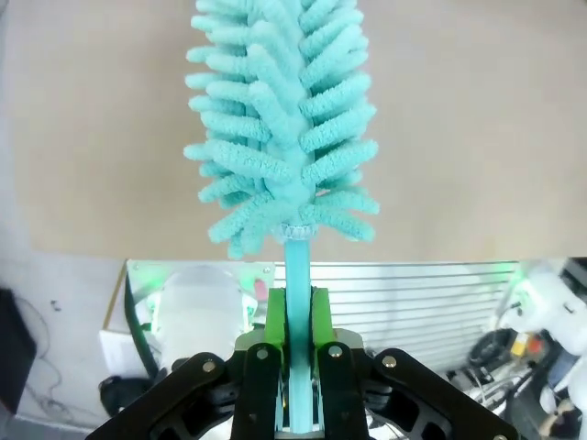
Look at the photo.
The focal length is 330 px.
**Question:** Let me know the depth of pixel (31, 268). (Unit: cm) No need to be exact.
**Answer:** 107 cm

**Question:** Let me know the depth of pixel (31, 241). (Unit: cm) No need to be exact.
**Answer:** 30 cm

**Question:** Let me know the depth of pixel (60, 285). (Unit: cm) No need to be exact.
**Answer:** 113 cm

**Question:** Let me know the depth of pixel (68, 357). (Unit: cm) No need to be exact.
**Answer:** 133 cm

